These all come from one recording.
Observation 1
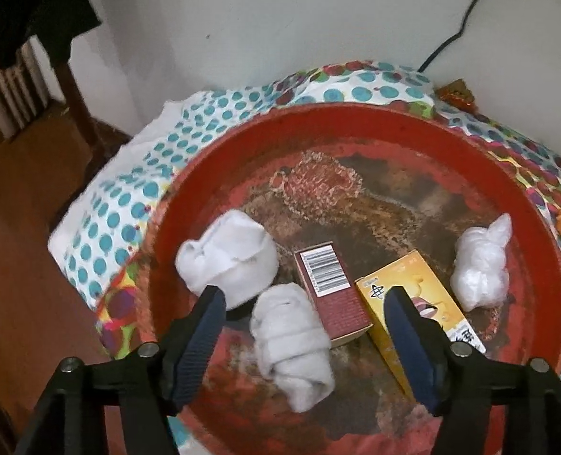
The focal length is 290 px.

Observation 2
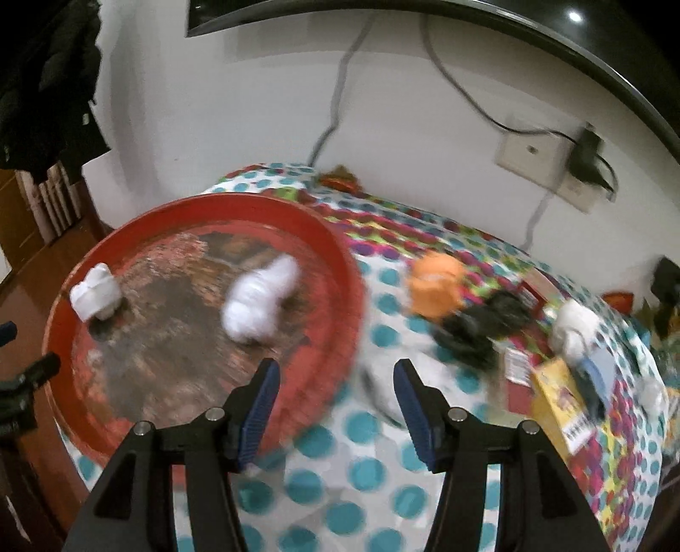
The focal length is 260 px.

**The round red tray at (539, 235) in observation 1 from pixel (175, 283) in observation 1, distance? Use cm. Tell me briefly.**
The distance is about 30.0 centimetres.

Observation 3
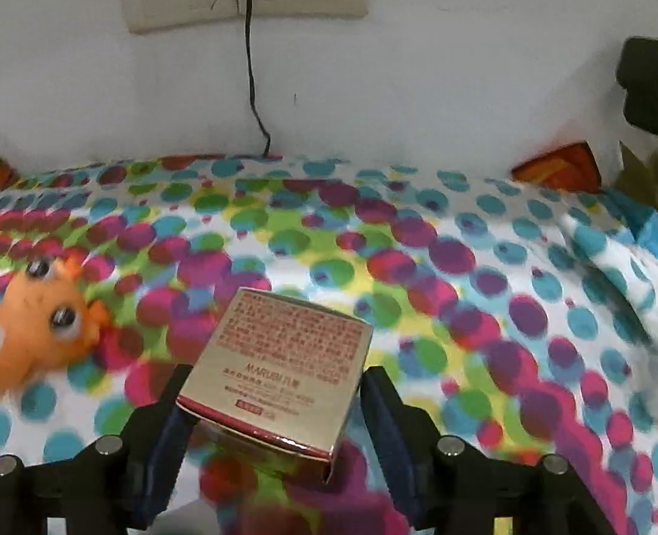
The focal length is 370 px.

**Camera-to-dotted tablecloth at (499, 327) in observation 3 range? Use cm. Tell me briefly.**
It's 18.2 centimetres away.

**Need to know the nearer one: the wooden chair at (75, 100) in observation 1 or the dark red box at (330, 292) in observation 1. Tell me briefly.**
The dark red box is in front.

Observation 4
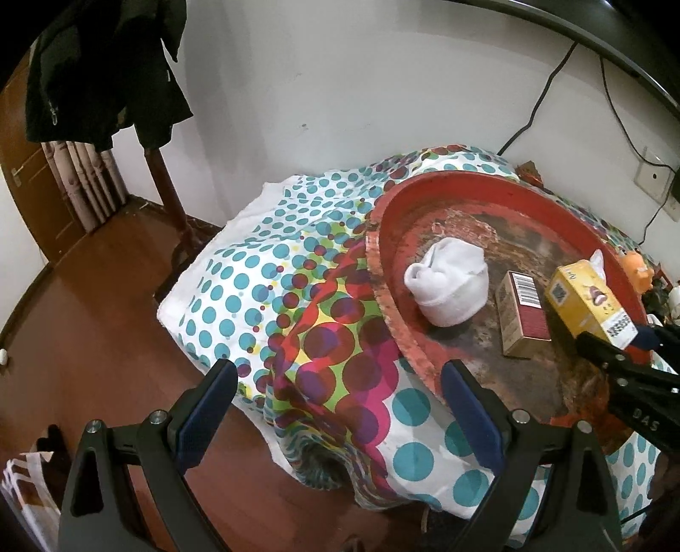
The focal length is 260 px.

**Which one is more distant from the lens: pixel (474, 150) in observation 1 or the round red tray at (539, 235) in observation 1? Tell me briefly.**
Probably pixel (474, 150) in observation 1.

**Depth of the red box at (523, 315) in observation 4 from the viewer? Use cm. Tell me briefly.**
About 14.8 centimetres.

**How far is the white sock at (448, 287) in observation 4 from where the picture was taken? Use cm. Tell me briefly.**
It's roughly 15.0 centimetres from the lens.

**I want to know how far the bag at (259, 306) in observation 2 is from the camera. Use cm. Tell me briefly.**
The bag at (259, 306) in observation 2 sits about 19.0 centimetres away.

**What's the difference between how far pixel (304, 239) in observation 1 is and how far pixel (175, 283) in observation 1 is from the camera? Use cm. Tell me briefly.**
Pixel (304, 239) in observation 1 is farther by 3.1 centimetres.

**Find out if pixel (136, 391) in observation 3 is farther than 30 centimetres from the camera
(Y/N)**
N

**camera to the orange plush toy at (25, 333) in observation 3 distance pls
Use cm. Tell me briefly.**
That's 12.7 centimetres.

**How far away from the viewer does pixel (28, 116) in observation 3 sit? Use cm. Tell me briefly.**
24.5 centimetres from the camera.

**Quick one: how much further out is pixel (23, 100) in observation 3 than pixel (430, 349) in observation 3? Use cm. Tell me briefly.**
by 6.0 centimetres

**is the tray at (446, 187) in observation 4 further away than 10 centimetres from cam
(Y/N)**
Y

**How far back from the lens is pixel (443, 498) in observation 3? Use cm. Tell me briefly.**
Looks like 6.5 centimetres.

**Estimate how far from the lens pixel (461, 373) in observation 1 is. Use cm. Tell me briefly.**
Its depth is about 6.1 centimetres.

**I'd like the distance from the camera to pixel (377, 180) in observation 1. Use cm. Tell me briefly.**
About 25.8 centimetres from the camera.

